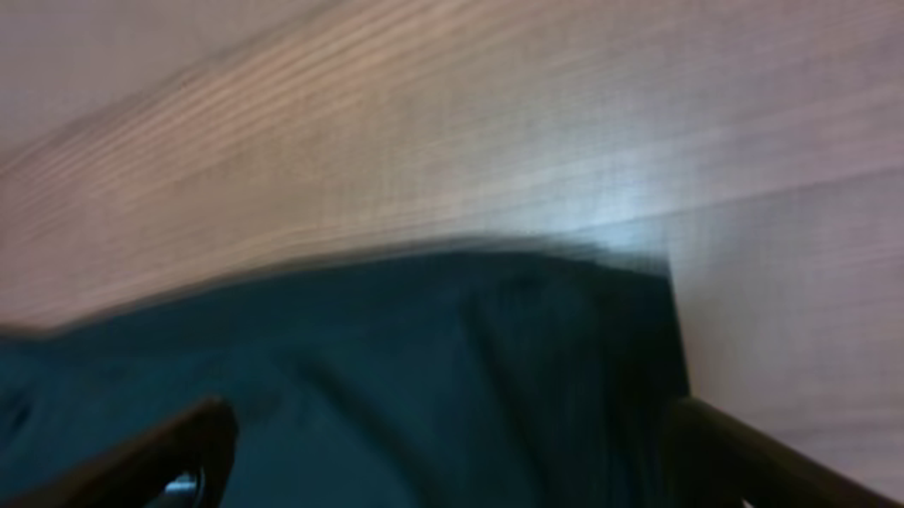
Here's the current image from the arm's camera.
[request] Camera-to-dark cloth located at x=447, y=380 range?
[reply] 9.3 inches
